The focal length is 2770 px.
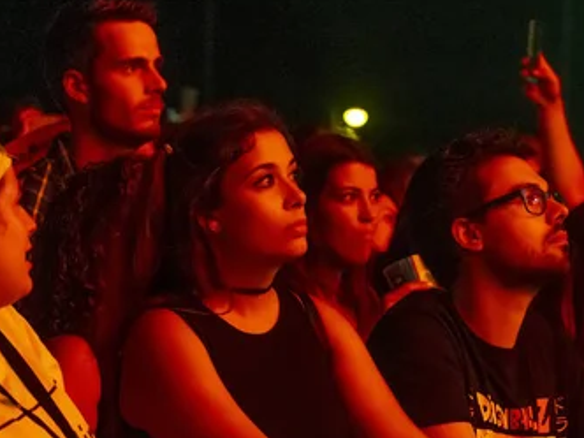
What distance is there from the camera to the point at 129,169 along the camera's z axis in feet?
23.7

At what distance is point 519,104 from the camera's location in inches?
1683

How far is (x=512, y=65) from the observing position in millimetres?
42425

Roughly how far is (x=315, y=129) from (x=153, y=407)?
4.78 m

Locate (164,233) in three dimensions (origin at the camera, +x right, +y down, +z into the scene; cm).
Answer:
(-32, 4, 704)

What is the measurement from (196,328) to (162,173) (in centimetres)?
63

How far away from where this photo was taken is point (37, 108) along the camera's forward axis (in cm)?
1134

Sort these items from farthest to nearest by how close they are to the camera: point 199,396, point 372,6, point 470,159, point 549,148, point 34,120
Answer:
point 372,6, point 549,148, point 34,120, point 470,159, point 199,396

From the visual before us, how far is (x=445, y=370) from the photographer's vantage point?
7255mm

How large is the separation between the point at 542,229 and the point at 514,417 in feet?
2.01

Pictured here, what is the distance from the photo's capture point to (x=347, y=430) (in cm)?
689

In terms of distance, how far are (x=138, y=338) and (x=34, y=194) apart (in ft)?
6.08

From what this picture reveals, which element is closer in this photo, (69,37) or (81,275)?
(81,275)

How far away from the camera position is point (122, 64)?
8.98m

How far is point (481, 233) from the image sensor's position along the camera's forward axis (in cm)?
780

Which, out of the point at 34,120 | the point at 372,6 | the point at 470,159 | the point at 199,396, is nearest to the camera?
the point at 199,396

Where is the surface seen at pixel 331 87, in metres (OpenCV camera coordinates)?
(0.58, -1.95, 40.87)

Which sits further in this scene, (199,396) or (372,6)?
(372,6)

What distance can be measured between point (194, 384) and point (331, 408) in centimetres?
54

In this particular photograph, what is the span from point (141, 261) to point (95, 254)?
5.0 inches

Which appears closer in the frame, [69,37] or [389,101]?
[69,37]

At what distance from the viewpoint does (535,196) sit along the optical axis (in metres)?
7.81

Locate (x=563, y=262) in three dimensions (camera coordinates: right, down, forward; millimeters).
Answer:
(764, 124, 7784)
